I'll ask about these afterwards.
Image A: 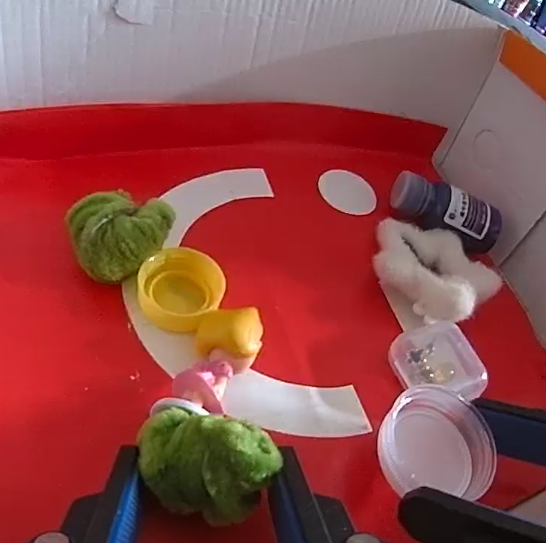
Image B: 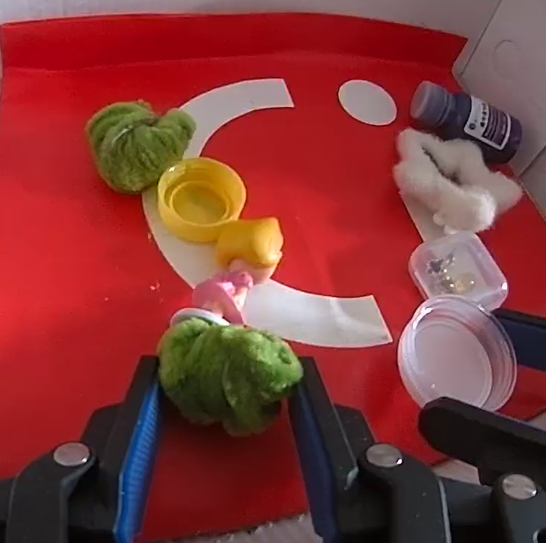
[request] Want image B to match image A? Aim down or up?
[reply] Up.
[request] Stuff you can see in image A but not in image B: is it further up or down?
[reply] Up.
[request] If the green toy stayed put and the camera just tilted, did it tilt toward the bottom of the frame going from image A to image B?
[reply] Yes.
